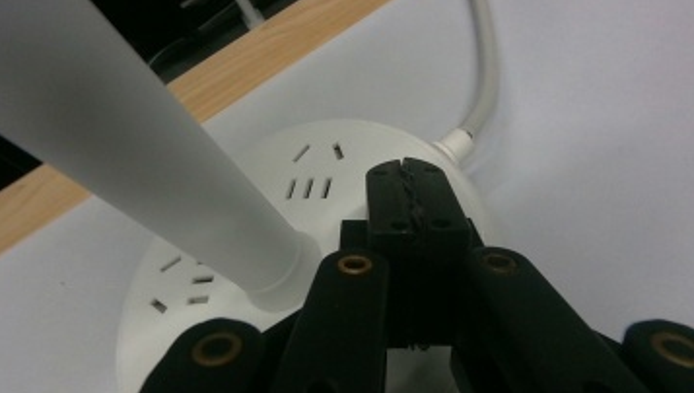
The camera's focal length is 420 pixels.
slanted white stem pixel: (96,113)
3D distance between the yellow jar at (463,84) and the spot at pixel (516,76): Yellow jar not visible
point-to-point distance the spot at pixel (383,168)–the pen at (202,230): Not in view
